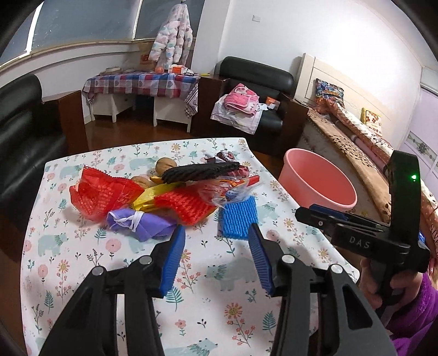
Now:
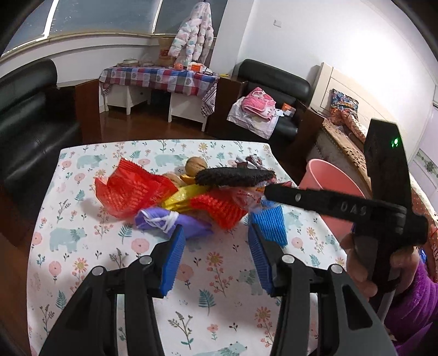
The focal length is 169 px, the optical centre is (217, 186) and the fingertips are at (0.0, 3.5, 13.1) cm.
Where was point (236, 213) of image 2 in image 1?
[200, 208]
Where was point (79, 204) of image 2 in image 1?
[62, 212]
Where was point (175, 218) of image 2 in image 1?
[139, 217]
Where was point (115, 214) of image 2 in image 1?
[90, 218]
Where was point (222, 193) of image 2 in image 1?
[187, 190]
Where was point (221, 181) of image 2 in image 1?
[183, 177]
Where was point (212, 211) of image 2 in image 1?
[175, 208]
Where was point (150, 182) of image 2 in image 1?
[113, 185]
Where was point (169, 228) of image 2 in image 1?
[136, 227]
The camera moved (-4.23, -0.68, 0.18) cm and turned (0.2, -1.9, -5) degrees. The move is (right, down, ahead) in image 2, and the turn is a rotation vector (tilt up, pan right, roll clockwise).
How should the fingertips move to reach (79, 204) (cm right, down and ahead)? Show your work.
In image 1: (62, 212)
Lens distortion: too large to triangulate
Depth by eye ~ 19.3 cm
Right of the camera ~ -21.1 cm
Down from the camera ~ 2.8 cm
Offset = (right, down, depth) - fingertips = (-21.1, 2.8, 19.3) - (0.0, 3.5, 13.1) = (-21.1, -0.7, 6.2) cm
Between the fingers? no
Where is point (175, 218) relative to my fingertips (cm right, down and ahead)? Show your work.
In image 1: (139, 217)
Lens distortion: too large to triangulate
Depth by eye ~ 18.8 cm
Right of the camera ~ -4.9 cm
Down from the camera ~ 3.7 cm
Offset = (right, down, depth) - fingertips = (-4.9, 3.7, 18.8) - (0.0, 3.5, 13.1) = (-4.9, 0.2, 5.7) cm
Between the fingers? no
